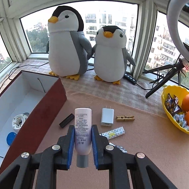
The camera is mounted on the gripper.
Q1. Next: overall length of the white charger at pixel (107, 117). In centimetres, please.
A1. 5.1 cm

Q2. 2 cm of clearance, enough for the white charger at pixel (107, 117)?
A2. no

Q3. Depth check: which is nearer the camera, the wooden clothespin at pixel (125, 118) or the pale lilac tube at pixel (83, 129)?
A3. the pale lilac tube

